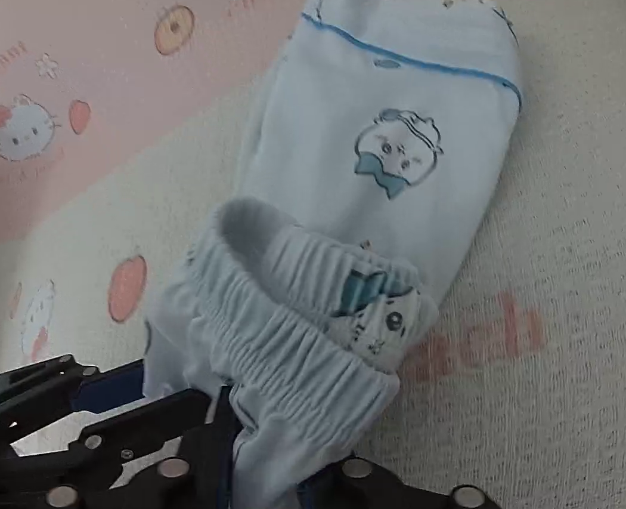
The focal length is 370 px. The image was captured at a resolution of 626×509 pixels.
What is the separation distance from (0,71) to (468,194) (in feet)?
2.158

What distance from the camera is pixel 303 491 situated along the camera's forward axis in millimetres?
69

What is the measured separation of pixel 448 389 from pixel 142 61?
45.3cm

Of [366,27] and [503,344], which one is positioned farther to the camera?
[366,27]

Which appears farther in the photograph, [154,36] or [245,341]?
[154,36]

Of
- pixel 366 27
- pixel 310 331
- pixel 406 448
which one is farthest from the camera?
pixel 366 27

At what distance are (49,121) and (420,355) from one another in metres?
0.608

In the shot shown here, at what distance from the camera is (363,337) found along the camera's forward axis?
91 mm

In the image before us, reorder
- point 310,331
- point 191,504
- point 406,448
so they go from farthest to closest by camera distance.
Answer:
point 406,448 > point 310,331 > point 191,504

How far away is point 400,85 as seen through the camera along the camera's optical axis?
6.05 inches

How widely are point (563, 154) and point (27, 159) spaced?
0.714 metres

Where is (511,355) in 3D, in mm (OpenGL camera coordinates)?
(70, -32, -112)

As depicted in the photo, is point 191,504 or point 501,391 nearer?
point 191,504

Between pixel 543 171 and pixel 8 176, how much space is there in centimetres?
74.1

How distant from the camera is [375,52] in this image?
162 mm

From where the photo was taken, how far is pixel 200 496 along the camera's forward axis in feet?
0.202

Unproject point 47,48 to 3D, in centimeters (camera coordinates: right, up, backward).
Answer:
(-36.5, 32.0, -36.9)

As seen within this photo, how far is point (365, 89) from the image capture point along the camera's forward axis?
0.520 feet

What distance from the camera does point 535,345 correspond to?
109 millimetres

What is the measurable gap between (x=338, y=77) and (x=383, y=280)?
11.4 cm

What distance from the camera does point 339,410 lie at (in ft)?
0.256

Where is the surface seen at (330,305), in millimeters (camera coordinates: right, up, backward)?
(5, -13, -93)

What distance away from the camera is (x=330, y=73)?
165mm
